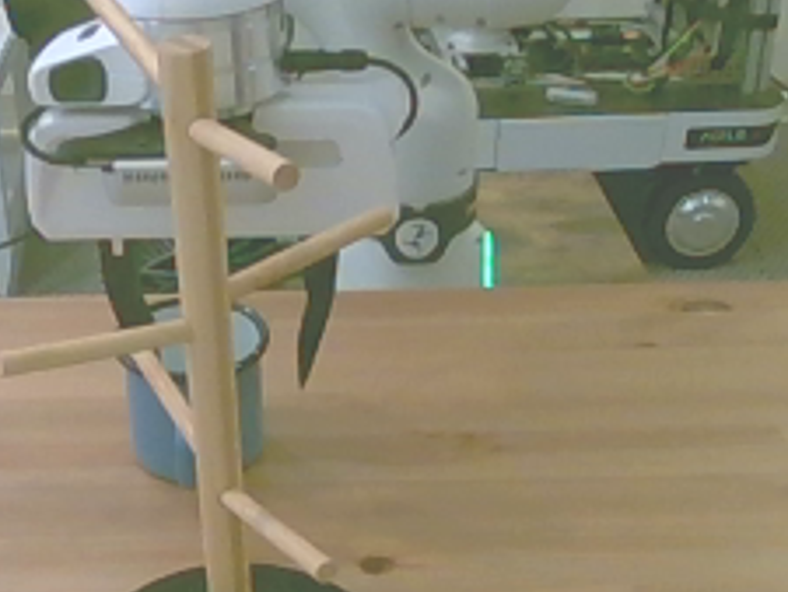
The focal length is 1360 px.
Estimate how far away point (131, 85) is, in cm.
67.3
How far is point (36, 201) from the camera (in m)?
0.736
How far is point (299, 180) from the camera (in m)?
0.710
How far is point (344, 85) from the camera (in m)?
0.694
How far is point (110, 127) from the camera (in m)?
0.702
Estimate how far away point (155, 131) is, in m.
0.701
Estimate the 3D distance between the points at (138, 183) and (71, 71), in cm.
7.2
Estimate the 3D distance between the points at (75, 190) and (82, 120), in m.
0.045
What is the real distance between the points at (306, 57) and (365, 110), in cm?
4.1
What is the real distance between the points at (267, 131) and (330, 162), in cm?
3.6
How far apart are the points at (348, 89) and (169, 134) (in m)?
0.094
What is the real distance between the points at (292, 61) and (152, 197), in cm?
10.4
